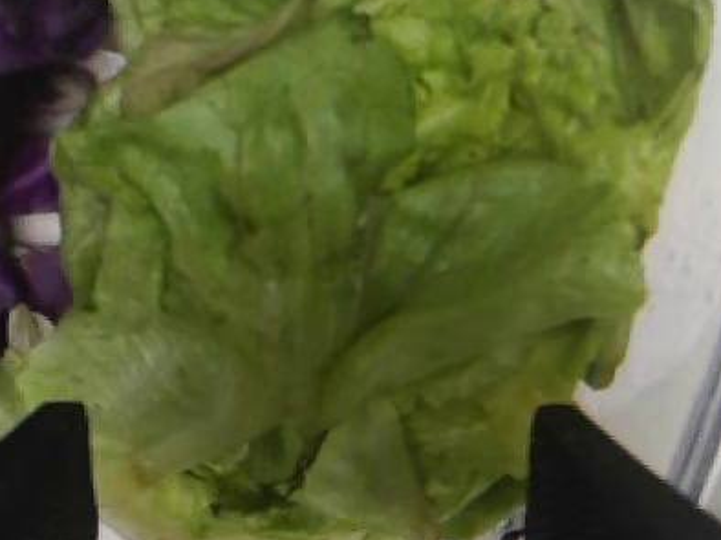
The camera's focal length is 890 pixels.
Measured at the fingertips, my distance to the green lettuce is 2 inches.
